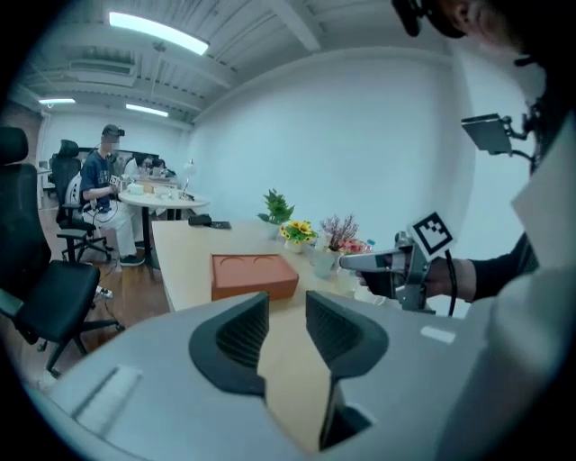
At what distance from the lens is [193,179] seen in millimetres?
3030

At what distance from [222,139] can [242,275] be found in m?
2.858

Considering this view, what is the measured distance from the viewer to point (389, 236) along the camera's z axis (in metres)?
0.909

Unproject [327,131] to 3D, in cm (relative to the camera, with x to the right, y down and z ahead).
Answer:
(36.8, -92.1, 109.6)

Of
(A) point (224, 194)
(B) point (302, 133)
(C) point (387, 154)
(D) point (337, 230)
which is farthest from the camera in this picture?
(A) point (224, 194)

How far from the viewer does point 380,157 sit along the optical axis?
2.861 feet

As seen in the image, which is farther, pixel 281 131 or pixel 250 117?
pixel 250 117

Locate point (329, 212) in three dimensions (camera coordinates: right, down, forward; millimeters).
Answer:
(377, -140, 1192)

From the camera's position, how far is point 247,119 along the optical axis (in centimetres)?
177.0

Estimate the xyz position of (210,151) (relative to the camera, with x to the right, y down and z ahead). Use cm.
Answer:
(-170.3, -168.0, 250.4)

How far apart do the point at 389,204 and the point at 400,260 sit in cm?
95.7

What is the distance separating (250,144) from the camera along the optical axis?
1.739 meters

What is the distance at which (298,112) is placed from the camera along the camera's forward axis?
124.4 cm

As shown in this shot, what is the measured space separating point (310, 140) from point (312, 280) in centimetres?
129.9

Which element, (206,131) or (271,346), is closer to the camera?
(271,346)

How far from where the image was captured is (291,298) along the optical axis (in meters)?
0.414

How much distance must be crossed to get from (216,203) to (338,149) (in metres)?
2.238

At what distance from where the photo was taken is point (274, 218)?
865 mm

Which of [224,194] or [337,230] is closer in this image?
[337,230]

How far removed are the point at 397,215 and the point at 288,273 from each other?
3.160 ft

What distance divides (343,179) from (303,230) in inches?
26.44

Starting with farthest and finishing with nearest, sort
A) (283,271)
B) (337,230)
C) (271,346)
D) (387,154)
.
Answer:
(387,154) > (337,230) > (283,271) > (271,346)

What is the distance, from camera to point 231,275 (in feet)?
1.088
